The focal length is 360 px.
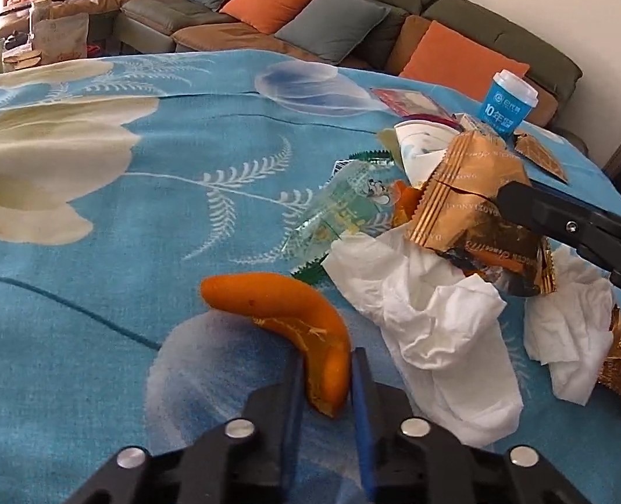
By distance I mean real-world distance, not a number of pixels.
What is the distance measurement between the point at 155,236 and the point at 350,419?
108 mm

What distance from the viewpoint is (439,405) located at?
12.7cm

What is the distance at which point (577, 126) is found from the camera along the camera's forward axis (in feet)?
3.66

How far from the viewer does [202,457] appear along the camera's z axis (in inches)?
2.54

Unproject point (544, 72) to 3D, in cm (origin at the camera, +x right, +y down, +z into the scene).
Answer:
(85.4, -68.0, 98.9)

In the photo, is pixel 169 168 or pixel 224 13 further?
pixel 224 13

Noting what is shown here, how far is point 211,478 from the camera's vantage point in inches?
2.29

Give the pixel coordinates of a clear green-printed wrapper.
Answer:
[351, 219]

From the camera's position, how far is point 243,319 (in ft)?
0.43

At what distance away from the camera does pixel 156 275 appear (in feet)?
0.43

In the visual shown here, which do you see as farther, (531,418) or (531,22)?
(531,22)

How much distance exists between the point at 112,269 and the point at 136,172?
2.40 inches

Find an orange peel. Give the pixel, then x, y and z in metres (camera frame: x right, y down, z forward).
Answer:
[287,324], at (-0.008, 0.025, 0.120)

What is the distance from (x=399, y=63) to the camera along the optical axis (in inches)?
49.44

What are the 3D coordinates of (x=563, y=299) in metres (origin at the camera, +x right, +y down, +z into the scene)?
(0.135, 0.024, 0.156)

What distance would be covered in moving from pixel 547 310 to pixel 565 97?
1.31 m

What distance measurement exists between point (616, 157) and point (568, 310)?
1.42 metres

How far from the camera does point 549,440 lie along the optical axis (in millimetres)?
125

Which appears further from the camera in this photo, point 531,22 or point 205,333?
point 531,22
